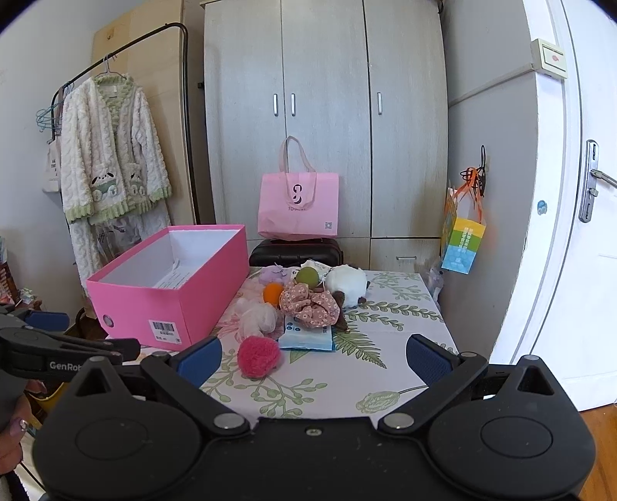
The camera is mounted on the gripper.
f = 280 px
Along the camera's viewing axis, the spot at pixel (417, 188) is 45.7 inches out.
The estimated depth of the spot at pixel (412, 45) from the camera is 34.5 inches.
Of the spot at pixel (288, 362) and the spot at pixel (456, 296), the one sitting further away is the spot at pixel (456, 296).
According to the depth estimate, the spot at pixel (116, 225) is 51.9 inches from the camera.
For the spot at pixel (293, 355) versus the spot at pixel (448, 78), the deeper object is the spot at pixel (448, 78).
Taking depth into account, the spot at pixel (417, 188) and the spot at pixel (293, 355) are 40.7 inches apart.
